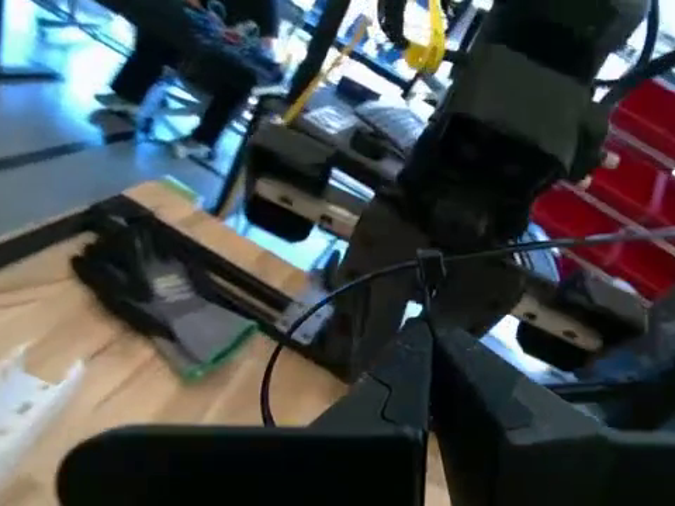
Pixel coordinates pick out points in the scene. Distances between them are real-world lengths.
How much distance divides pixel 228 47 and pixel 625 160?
207.6cm

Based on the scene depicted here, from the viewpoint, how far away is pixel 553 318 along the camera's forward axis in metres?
0.202

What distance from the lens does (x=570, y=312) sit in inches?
7.83

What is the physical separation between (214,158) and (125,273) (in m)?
2.321

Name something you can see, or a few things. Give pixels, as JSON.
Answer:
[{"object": "thin black strip", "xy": [625, 236]}]

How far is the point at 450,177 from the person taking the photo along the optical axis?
0.201 m

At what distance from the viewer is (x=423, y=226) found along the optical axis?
0.701 ft

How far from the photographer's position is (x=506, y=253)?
0.200 metres

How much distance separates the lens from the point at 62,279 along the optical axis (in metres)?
0.547

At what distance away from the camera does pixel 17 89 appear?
254.5 centimetres

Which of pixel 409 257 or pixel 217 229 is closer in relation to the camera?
pixel 409 257

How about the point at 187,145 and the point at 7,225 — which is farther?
the point at 187,145

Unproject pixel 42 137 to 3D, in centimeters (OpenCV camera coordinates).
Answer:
(-140.9, -55.7, 229.9)

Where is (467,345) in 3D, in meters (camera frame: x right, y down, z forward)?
(0.025, 0.017, 0.085)

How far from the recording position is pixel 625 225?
2.388m

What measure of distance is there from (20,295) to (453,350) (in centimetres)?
55.6

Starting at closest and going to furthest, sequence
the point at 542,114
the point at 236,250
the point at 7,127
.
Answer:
the point at 542,114 < the point at 236,250 < the point at 7,127

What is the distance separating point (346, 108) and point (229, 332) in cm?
70.6
